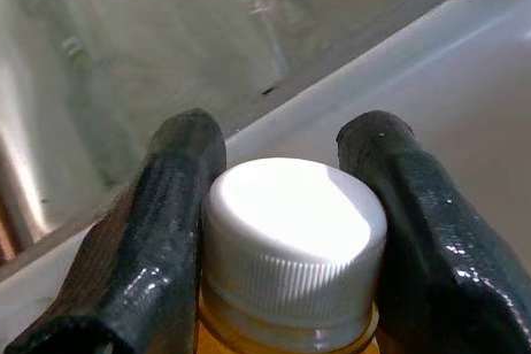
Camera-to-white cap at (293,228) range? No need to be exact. Looks like 0.07 meters.
